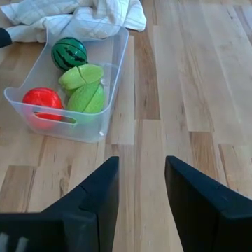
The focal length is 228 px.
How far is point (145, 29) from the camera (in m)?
0.516
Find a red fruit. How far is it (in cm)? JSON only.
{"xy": [42, 101], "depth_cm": 30.4}
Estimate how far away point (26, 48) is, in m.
0.456
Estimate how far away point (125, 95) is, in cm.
40.0
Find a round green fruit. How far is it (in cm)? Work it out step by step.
Pixel: (68, 52)
Edges: (52, 58), (84, 47)
Size in pixels = √((84 − 52)² + (58 − 47)²) = 34 px
Actual size ≈ 5.9 cm
Distance from the camera = focal length × actual size / size in pixels = 228 × 5.9 / 34 = 39.6 cm
